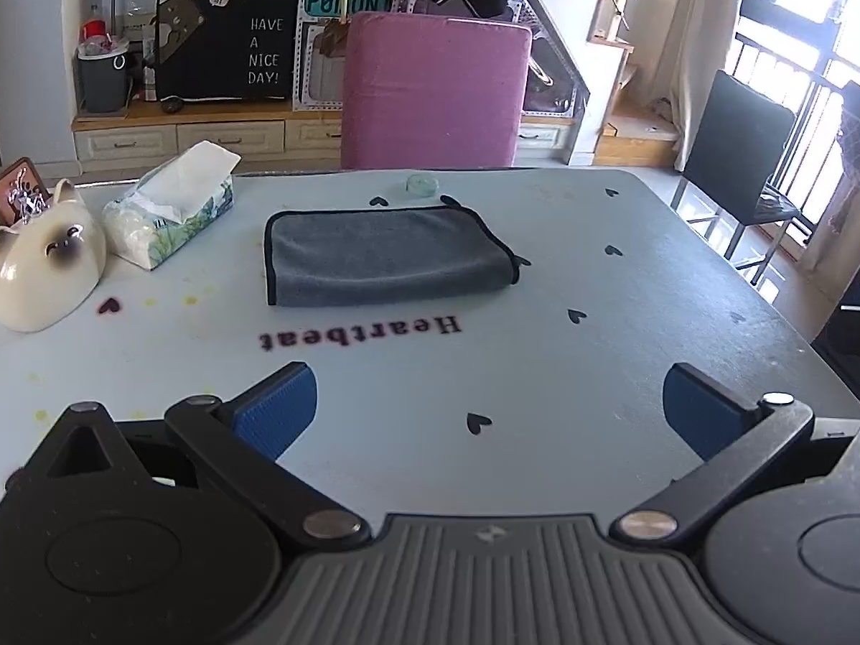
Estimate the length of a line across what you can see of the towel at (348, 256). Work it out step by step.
Actual size ≈ 29.6 cm
Endpoints: (265, 264), (502, 242)
Size in the image = sqrt((502 - 265)^2 + (264 - 242)^2) = 238 px
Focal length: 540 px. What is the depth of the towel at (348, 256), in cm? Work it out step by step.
Depth = focal length * actual size / size in the image = 540 * 29.6 / 238 = 67.2 cm
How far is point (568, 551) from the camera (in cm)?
5.6
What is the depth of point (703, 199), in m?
2.676
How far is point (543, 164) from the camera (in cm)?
275.0
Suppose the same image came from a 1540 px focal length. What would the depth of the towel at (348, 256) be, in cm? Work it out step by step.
Depth = focal length * actual size / size in the image = 1540 * 29.6 / 238 = 191.5 cm
